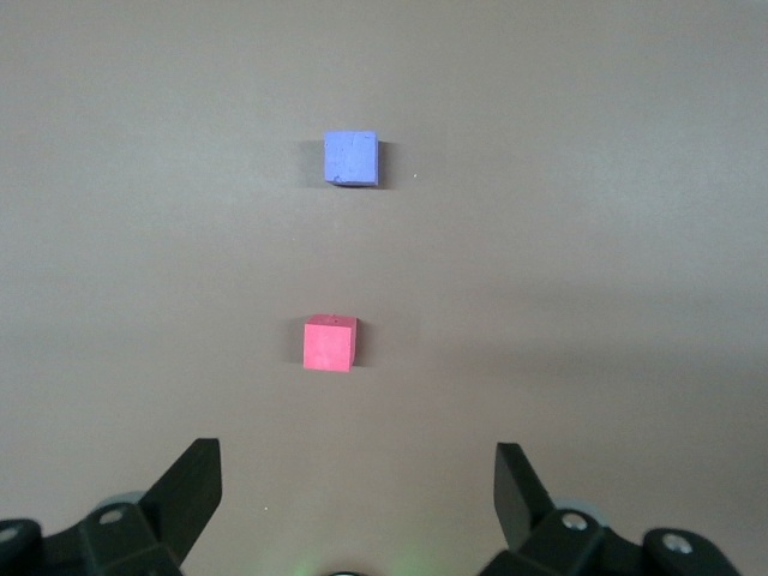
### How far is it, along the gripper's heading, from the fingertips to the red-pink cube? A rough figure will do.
428 mm

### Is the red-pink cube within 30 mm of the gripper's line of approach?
nope

